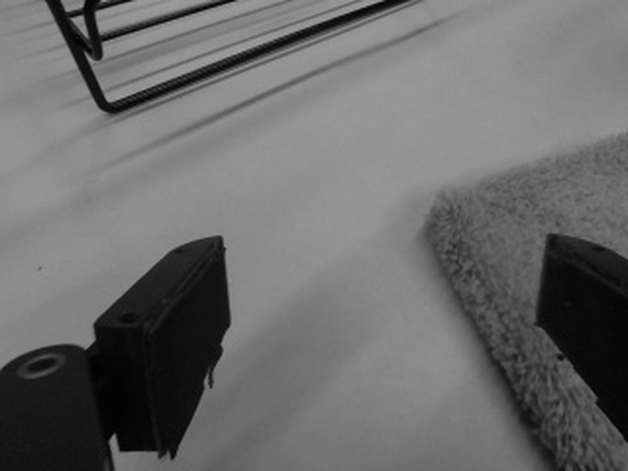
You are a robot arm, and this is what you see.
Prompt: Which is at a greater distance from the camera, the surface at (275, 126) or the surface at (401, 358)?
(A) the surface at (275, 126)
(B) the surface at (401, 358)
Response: (A)

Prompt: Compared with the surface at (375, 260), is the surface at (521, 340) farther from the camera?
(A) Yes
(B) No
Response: (B)

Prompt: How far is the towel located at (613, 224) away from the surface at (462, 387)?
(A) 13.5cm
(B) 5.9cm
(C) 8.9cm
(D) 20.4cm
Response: (C)

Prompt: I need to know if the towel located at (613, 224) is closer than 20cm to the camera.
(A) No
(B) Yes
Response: (B)

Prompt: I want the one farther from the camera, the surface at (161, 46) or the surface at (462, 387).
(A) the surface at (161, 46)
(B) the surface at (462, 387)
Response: (A)

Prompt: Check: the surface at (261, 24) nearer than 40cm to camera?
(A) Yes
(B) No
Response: (A)

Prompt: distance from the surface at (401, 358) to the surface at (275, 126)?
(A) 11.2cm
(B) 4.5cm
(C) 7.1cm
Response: (A)

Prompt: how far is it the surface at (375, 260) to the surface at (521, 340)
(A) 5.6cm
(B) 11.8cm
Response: (A)

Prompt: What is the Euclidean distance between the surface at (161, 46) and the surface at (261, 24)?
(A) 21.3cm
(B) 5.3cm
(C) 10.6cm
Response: (B)

